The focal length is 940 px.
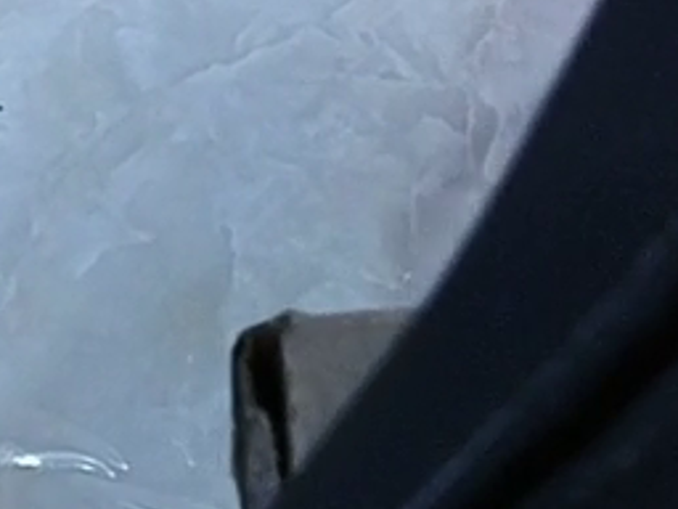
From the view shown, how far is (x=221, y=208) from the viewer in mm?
191

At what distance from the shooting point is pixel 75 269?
0.590ft

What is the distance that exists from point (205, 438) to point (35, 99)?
0.314ft

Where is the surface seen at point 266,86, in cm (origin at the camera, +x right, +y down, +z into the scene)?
(-1.7, -3.9, 21.4)

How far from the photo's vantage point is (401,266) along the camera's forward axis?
18.5 cm

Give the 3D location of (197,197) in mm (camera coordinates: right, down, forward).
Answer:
(-29, -12, 193)

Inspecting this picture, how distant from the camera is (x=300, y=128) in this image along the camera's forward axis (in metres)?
0.21

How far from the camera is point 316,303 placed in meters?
0.18

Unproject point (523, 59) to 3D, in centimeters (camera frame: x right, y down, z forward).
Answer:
(4.6, -4.8, 22.6)

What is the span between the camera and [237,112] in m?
0.21

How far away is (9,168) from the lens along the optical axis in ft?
0.64

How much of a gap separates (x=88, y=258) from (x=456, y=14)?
11.5 cm

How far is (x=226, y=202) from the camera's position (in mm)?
193

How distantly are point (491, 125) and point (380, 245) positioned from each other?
4.5 cm

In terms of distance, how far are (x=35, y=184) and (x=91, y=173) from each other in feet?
0.04

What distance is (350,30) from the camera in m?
0.23
